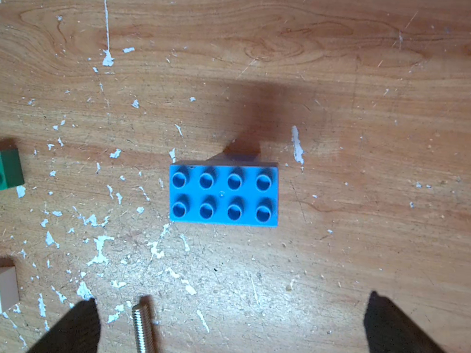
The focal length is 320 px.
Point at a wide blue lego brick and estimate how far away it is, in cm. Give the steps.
Pixel: (230, 193)
Edges: (169, 192), (278, 195)
Span in pixels = sqrt((278 - 169)**2 + (195 - 192)**2) = 109 px
Real span ~ 6.3 cm
Depth = focal length * real span / span in pixels = 320 * 6.3 / 109 = 18.5 cm
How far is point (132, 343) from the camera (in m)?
0.28
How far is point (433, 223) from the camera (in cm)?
23.5
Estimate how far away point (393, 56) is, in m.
0.24
